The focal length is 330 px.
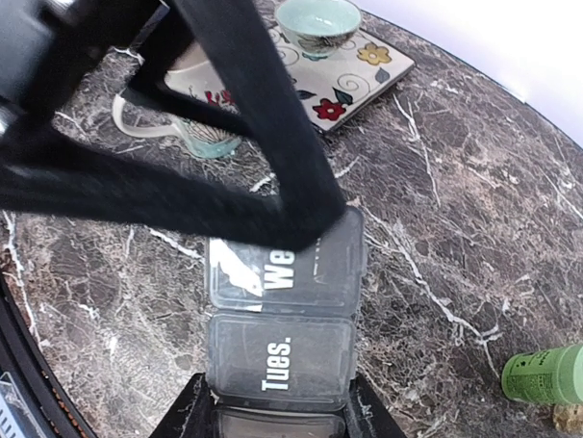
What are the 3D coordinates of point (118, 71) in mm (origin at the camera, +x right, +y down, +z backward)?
(-282, -244, -455)

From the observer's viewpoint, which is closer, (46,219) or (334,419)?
(334,419)

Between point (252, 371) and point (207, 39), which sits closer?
point (207, 39)

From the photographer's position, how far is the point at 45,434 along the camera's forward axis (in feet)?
0.745

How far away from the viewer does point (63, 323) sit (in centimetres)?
28.4

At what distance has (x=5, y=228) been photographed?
0.334 meters

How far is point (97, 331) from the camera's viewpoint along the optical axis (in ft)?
0.928

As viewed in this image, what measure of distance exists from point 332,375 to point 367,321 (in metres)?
0.224

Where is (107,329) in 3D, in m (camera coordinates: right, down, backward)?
(-0.185, 0.112, -0.284)

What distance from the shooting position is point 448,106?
0.406m

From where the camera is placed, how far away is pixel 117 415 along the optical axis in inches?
9.74

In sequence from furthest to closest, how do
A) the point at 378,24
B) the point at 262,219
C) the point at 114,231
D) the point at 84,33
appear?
the point at 378,24 > the point at 114,231 > the point at 262,219 > the point at 84,33

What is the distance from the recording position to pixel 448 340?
0.915ft

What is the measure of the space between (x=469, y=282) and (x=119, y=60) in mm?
608

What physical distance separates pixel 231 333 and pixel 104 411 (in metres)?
0.283

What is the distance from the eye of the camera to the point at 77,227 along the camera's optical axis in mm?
334

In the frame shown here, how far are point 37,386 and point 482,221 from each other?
1.735ft

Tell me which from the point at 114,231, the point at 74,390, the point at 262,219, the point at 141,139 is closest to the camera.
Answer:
the point at 262,219

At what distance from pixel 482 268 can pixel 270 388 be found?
1.012 ft

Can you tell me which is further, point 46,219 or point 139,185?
point 46,219

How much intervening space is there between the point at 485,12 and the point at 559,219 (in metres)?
0.325

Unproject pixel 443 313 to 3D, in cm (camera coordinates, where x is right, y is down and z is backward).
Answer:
(14.8, 9.1, -29.0)

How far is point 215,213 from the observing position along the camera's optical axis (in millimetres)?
60
